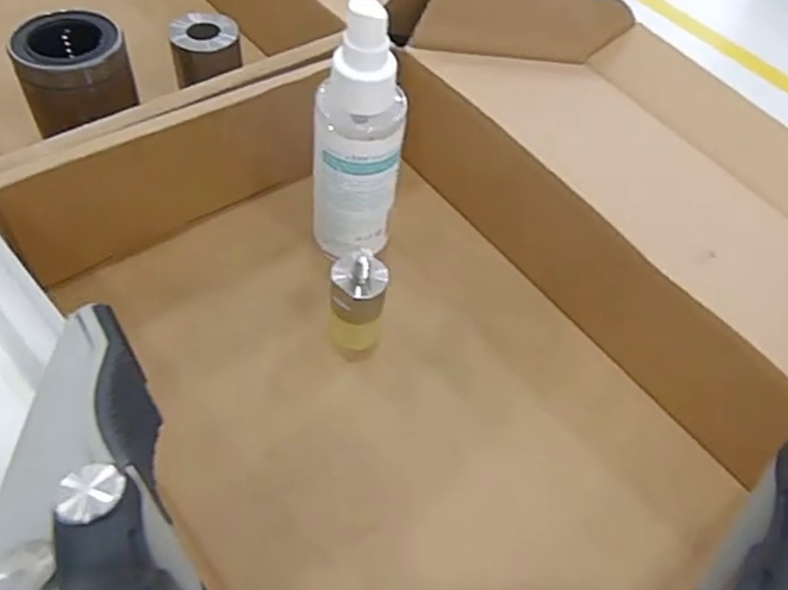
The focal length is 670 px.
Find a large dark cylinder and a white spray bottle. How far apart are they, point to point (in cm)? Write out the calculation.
Large dark cylinder: at (65, 72), depth ≈ 30.7 cm
White spray bottle: at (360, 137), depth ≈ 29.0 cm
Offset across the image ≈ 14.6 cm
Depth offset = 30.7 - 29.0 = 1.7 cm
Total distance = √(offset across the image² + depth offset²) = √(14.6² + 1.7²) = 14.7 cm
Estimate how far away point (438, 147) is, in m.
0.385
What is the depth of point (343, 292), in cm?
29.2
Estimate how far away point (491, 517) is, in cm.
28.8
